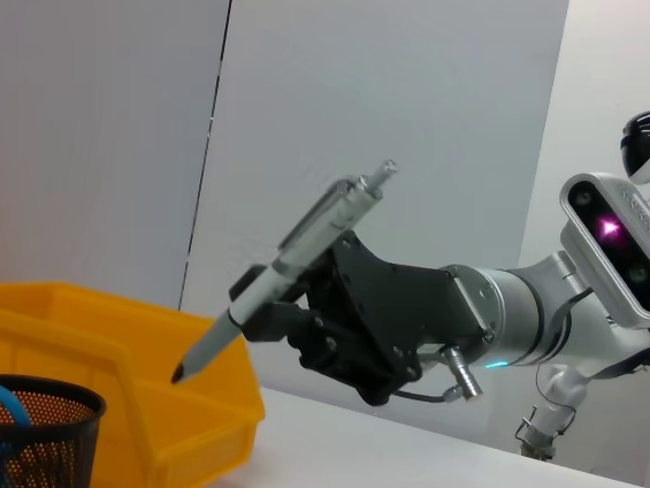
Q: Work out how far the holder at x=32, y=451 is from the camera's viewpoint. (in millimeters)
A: 310 millimeters
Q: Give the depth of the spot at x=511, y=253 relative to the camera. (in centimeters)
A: 80.8 centimeters
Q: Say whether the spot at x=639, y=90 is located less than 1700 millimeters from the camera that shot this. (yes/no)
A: No
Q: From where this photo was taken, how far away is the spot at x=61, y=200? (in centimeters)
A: 65.4 centimeters
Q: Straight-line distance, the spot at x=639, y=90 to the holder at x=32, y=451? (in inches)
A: 97.8 inches
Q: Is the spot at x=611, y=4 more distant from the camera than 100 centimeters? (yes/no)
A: Yes
